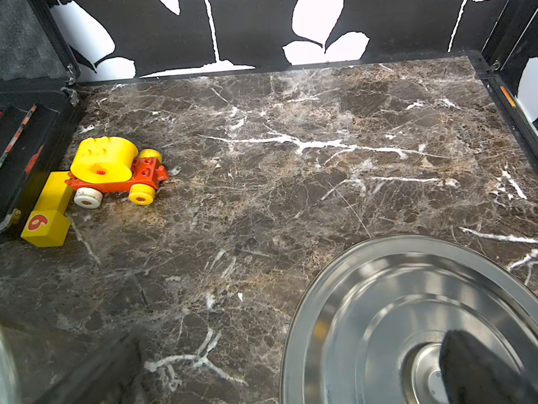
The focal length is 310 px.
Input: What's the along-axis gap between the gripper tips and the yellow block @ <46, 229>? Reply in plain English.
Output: 20.2 cm in the pointing direction.
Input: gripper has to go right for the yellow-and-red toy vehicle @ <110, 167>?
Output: No.
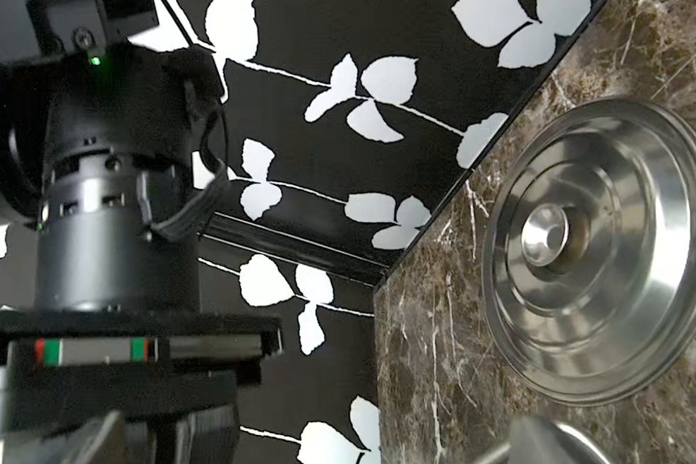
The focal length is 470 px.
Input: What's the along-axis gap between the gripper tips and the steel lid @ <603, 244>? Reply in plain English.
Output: 26.4 cm in the pointing direction.
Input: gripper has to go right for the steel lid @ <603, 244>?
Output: Yes.
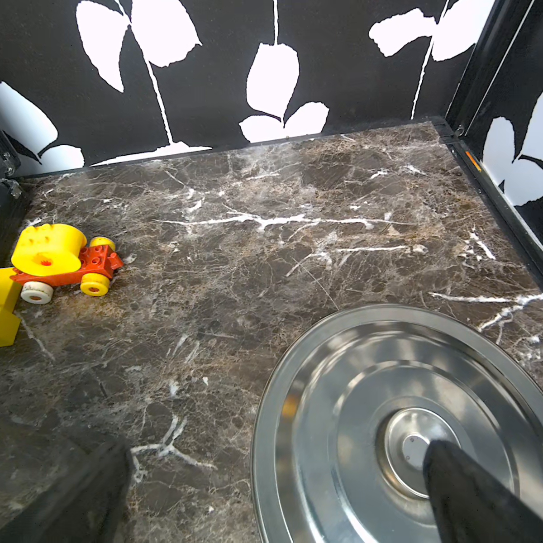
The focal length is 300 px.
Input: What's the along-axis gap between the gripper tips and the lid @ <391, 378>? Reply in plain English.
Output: 14.2 cm in the pointing direction.
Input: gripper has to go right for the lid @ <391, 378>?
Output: Yes.
